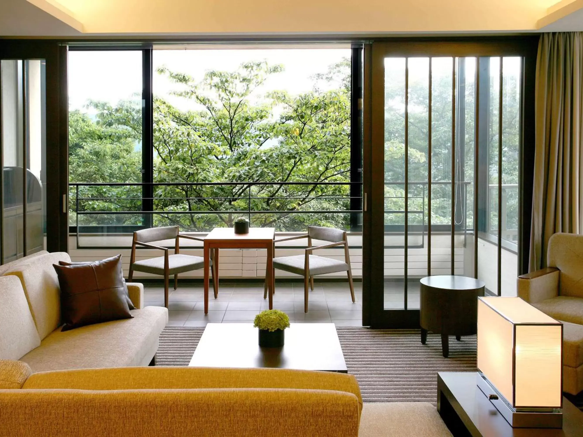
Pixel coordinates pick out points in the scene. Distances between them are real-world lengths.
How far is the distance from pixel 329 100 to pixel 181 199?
326 centimetres

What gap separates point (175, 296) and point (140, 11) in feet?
8.88

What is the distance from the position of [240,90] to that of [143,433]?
727 cm

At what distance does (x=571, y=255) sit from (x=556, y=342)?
2249mm

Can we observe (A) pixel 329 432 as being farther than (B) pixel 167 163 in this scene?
No

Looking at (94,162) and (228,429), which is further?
(94,162)

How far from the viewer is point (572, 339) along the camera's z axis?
9.25ft

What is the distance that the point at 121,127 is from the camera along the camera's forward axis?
224 inches

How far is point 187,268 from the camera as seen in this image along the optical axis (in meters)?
4.90

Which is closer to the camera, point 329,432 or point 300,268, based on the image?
point 329,432

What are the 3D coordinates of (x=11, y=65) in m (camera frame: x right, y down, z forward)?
(-2.14, -1.18, 4.06)

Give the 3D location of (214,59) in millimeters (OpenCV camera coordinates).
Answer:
(-1114, -2320, 7747)

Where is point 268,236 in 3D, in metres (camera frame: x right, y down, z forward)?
(-0.21, 0.16, 4.81)

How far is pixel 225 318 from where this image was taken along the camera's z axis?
178 inches

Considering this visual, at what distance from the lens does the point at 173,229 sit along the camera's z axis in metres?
5.26

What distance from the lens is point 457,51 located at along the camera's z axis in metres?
4.03

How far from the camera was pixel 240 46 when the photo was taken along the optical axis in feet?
18.8

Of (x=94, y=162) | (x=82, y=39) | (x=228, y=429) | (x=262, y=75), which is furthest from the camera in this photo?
(x=262, y=75)

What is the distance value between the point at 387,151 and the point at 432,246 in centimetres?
82

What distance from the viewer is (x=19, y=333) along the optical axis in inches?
96.4

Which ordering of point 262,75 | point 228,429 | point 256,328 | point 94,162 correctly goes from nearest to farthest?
point 228,429, point 256,328, point 94,162, point 262,75

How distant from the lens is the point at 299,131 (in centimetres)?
812

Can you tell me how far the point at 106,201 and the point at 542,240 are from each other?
413 cm
